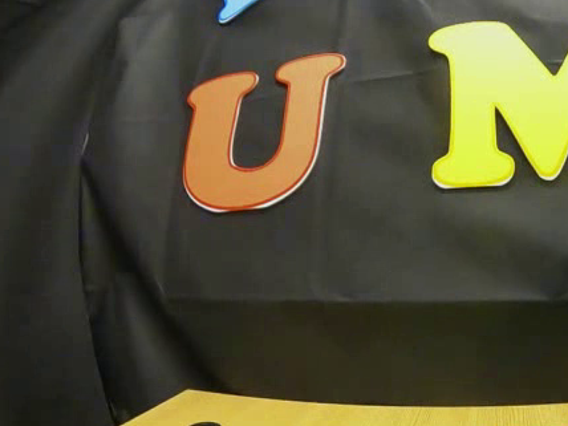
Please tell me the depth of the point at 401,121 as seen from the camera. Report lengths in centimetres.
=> 59.0
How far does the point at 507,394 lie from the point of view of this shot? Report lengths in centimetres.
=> 45.3
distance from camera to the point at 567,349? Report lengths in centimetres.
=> 41.6
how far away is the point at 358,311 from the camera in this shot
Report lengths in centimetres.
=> 54.9
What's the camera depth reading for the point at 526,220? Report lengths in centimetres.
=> 46.6
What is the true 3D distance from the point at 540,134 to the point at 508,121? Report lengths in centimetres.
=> 4.9
